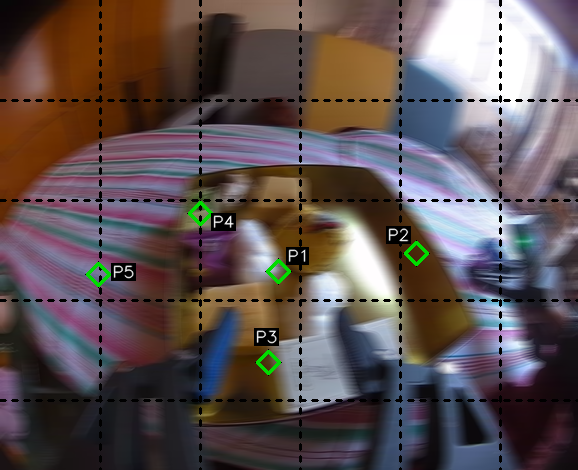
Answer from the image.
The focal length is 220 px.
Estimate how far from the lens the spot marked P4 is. 9.4 in
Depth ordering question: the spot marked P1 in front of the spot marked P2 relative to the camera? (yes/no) yes
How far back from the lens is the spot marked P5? 8.2 in
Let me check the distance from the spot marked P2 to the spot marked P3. 8.7 in
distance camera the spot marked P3 7.2 in
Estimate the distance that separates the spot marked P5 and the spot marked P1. 9.1 in
